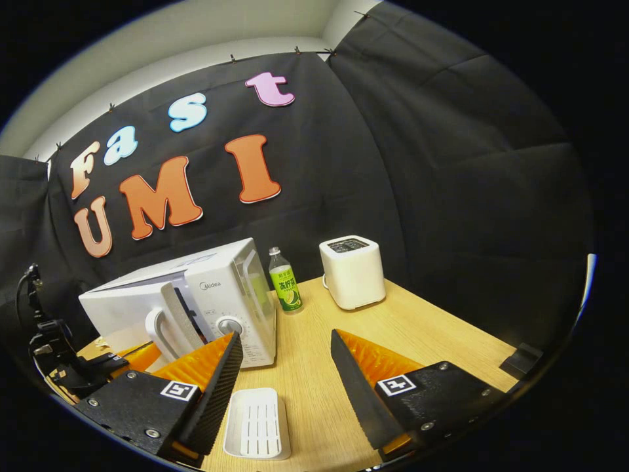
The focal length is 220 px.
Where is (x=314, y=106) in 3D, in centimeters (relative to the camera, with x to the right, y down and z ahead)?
(2.6, -67.6, 80.3)

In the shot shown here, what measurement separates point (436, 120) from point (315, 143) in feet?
1.685

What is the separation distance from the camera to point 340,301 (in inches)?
18.88

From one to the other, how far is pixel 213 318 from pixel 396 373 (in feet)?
0.924

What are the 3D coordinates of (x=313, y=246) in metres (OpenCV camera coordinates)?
(-0.003, 0.045, 0.829)

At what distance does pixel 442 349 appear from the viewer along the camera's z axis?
0.836ft

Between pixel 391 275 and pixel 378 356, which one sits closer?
pixel 378 356

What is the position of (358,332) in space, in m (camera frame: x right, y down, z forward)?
(0.097, 0.221, 0.388)

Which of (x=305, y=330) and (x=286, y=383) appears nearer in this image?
(x=286, y=383)

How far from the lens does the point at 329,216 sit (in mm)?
832

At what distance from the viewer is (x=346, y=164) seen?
2.730 feet

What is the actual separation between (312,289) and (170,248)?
608 mm

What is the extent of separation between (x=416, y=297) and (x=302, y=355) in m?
0.310

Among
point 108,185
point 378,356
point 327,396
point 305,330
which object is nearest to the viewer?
point 378,356

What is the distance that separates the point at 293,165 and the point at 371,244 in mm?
518

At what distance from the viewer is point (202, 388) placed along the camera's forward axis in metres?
0.062

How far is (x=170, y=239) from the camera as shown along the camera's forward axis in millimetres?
723

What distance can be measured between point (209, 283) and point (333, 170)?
2.338ft

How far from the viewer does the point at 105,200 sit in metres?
0.595

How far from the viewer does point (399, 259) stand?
87.8 centimetres

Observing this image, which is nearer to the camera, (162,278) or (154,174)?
(162,278)

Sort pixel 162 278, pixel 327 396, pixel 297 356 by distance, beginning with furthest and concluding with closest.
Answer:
pixel 297 356
pixel 162 278
pixel 327 396

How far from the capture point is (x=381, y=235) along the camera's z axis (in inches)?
33.97
